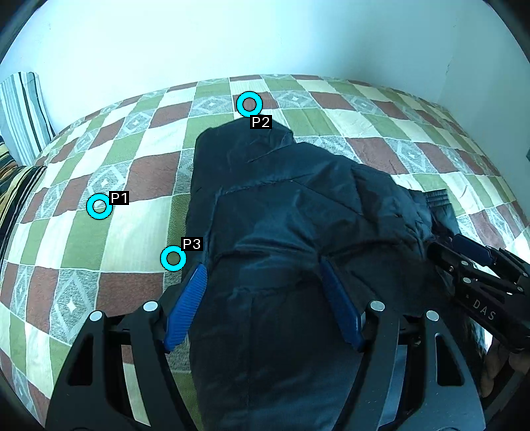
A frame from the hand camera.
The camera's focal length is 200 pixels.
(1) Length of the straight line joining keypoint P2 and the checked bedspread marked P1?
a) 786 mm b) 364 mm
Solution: b
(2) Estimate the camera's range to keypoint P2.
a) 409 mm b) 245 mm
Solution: a
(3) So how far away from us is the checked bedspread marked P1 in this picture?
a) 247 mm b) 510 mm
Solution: a
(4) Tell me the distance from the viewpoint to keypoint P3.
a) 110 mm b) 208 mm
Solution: b
